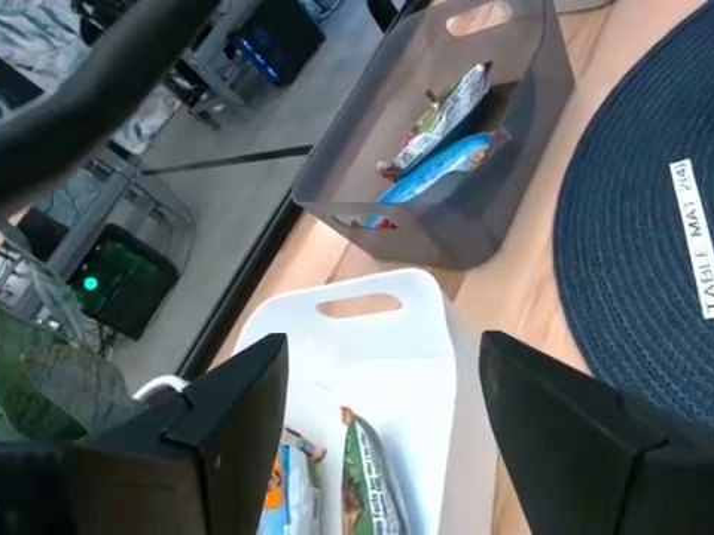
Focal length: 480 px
how far is the hand from the white strip near (707, 275) at the finger tips
A. 6.7 cm B. 19.9 cm C. 13.8 cm D. 9.6 cm
B
